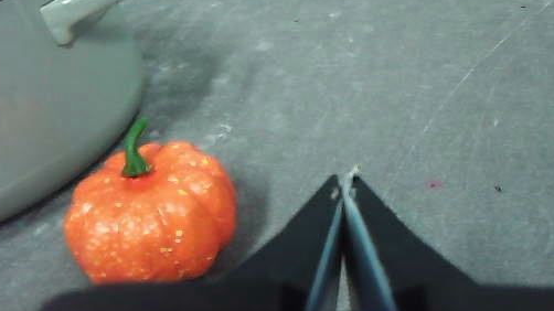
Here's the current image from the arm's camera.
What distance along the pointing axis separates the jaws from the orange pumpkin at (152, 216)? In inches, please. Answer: 3.3 in
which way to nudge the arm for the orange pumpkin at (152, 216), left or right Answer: left
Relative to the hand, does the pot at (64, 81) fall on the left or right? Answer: left
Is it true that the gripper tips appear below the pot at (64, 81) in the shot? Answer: yes
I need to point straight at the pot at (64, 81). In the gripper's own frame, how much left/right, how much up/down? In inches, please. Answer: 6.5 in to the left, 1.2 in down
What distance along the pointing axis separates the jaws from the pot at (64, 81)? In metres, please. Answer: 0.164 m
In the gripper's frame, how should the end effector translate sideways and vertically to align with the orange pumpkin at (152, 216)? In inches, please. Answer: 3.5 in to the left, 2.7 in down
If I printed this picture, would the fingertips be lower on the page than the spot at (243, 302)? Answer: no
